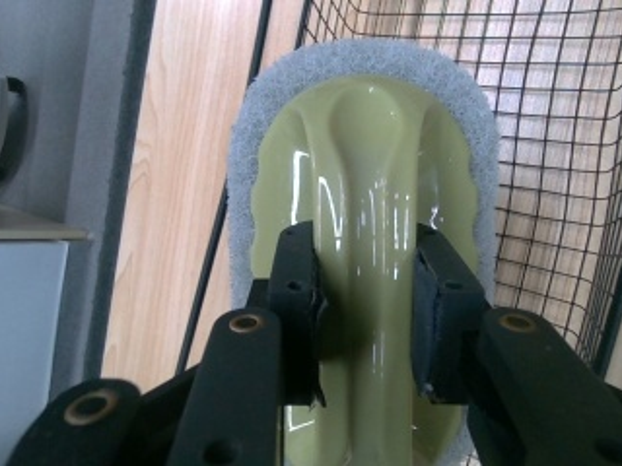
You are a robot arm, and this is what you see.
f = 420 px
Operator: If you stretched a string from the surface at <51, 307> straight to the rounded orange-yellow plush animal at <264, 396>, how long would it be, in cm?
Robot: No rounded orange-yellow plush animal visible.
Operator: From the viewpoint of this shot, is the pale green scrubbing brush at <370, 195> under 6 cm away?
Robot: No.
